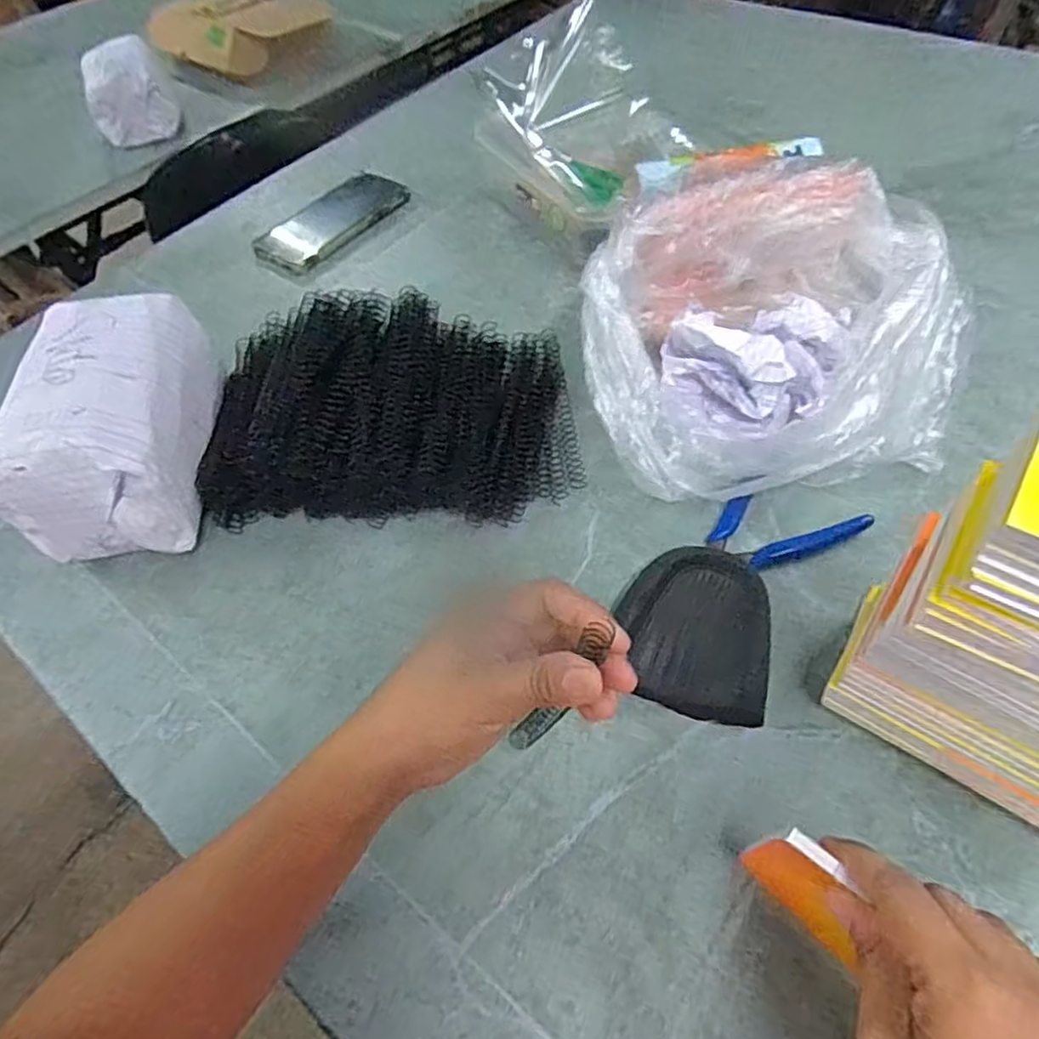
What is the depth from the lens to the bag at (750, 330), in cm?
47.3
